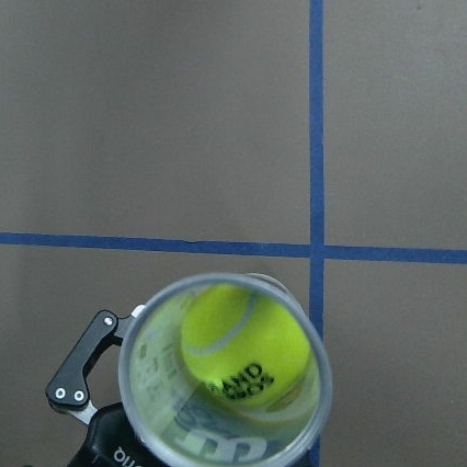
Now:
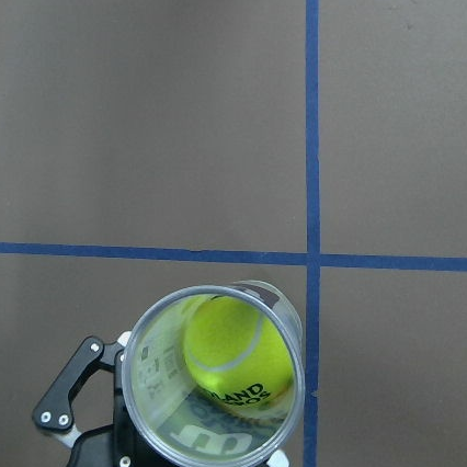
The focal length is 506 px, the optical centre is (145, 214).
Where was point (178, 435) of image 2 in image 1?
[183, 441]
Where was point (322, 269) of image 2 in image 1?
[326, 261]
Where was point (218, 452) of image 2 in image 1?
[230, 458]
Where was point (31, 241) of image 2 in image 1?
[15, 231]
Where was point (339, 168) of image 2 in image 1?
[345, 155]
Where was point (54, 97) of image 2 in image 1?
[42, 77]
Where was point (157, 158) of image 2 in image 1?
[151, 143]
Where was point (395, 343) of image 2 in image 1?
[403, 340]
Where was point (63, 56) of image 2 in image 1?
[52, 34]
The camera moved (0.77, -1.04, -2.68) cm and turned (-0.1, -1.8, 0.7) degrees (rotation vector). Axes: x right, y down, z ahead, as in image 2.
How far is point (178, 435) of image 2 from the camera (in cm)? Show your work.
In image 1: (183, 441)
Lens distortion: small
With the camera's turn undone = (183, 441) rotated by (0.1, 1.8, -0.7) degrees = (202, 440)
Disparity in x = 202 − 178 = 24 px
Pixels from centre = 202 − 145 = 57 px
Depth = (focal length × move right − pixels from centre × move ahead) ÷ disparity = (506 × 0.77 − 57 × (-2.68)) ÷ 24 = (389.62 − (-152.76)) ÷ 24 = 542.38 ÷ 24 = 22.6 cm
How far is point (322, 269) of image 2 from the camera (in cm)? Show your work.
In image 1: (326, 261)
Lens distortion: small
With the camera's turn undone = (326, 261) rotated by (0.1, 1.8, -0.7) degrees = (345, 258)
Disparity in x = 345 − 322 = 23 px
Pixels from centre = 345 − 145 = 200 px
Depth = (focal length × move right − pixels from centre × move ahead) ÷ disparity = (506 × 0.77 − 200 × (-2.68)) ÷ 23 = (389.62 − (-536)) ÷ 23 = 925.62 ÷ 23 = 40.2 cm
